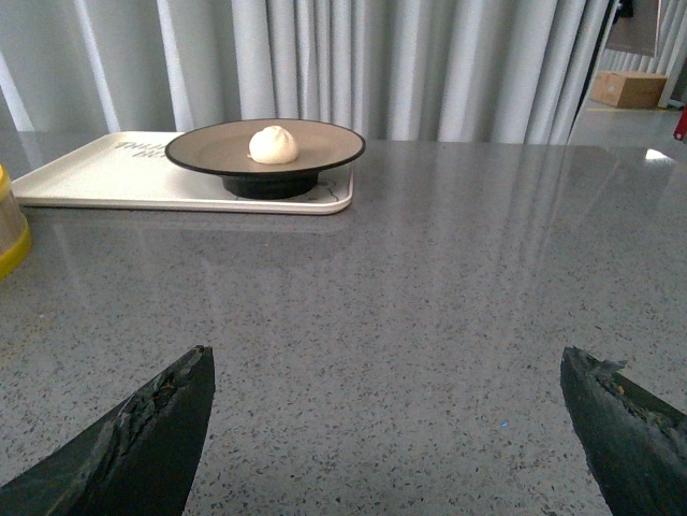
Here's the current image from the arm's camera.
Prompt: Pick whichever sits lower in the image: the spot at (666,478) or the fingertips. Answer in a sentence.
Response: In the image, the spot at (666,478) appears lower than the fingertips.

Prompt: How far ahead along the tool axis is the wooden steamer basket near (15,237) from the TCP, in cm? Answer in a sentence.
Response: The along-axis distance from the fingertips to the wooden steamer basket near (15,237) works out to 23.6cm.

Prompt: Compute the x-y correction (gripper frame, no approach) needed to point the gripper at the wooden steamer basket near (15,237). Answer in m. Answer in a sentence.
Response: The alignment correction needed for the wooden steamer basket near (15,237) in the gripper frame is 0.279m to the left and 0.086m down.

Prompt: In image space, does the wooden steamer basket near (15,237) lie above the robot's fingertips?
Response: Yes.

